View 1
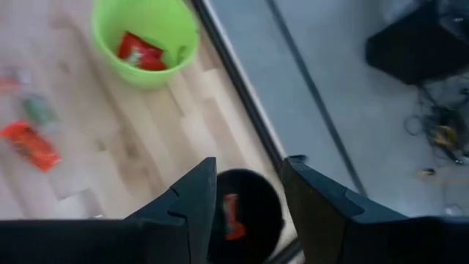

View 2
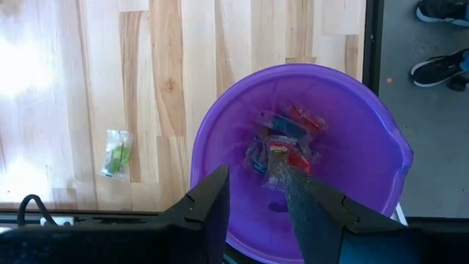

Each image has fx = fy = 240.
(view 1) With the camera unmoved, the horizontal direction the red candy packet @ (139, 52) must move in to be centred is right.
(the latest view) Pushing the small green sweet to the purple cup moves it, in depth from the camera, closer
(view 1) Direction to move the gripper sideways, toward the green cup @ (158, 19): left.
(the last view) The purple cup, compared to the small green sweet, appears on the right side in the image.
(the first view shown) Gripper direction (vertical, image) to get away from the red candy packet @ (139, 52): down.
